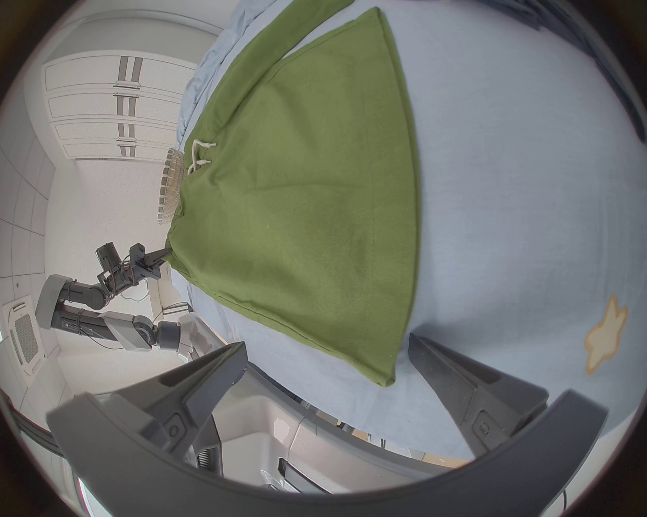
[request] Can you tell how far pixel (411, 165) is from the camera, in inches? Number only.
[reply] 2.7
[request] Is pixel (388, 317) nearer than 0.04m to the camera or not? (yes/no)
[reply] No.
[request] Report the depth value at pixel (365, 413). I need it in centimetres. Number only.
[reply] 9.7
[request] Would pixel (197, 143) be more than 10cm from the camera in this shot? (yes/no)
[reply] Yes.
